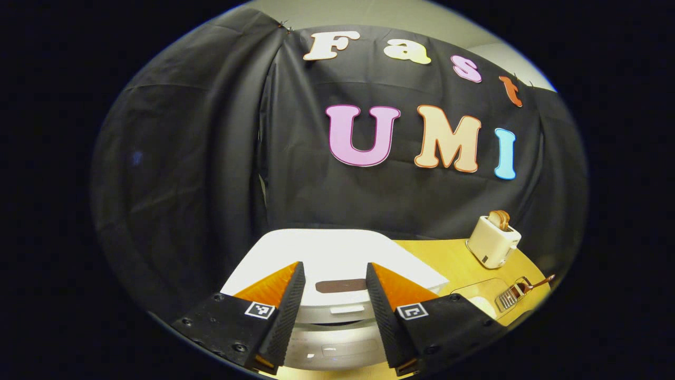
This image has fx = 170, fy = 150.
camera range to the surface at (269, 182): 655 mm
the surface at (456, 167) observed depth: 575 mm
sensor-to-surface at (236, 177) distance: 540 mm
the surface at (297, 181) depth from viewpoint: 673 mm
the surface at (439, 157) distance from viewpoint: 579 mm
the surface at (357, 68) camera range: 546 mm
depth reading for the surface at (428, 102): 516 mm
